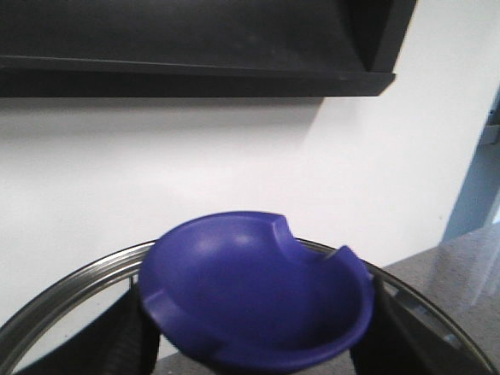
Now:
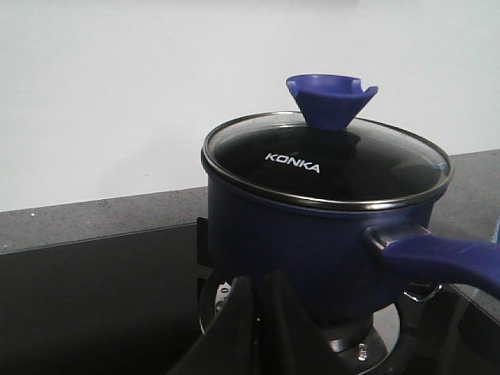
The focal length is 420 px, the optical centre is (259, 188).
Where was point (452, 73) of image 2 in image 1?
[387, 196]
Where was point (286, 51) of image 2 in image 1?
[223, 205]
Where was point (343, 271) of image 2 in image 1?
out of view
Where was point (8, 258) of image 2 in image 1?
out of view
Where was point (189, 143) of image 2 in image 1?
hidden
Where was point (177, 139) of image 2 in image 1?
hidden
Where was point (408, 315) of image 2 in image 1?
out of view
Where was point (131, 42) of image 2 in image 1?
[2, 234]
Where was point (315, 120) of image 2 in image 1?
out of view
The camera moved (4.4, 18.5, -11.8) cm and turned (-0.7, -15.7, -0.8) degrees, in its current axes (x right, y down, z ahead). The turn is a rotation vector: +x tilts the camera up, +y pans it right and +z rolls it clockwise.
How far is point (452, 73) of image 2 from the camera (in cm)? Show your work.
In image 1: (387, 196)
Lens distortion: small
Corrected for the turn = (387, 196) rotated by (0.7, 15.7, 0.8) degrees = (528, 194)
Shift in y = 194 − 73 = 121 px
Pixels from centre = 194 − 188 = 6 px
Depth = (focal length × move down − pixels from centre × move ahead) / shift = (420 × 18.5 − 6 × (-11.8)) / 121 = (7770 − (-70.8)) / 121 = 7840.8 / 121 = 64.8 cm
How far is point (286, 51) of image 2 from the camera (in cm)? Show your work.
In image 1: (223, 205)
Lens distortion: small
Corrected for the turn = (223, 205) rotated by (0.7, 15.7, 0.8) degrees = (339, 200)
Shift in y = 200 − 51 = 149 px
Pixels from centre = 200 − 188 = 12 px
Depth = (focal length × move down − pixels from centre × move ahead) / shift = (420 × 18.5 − 12 × (-11.8)) / 149 = (7770 − (-141.6)) / 149 = 7911.6 / 149 = 53.1 cm
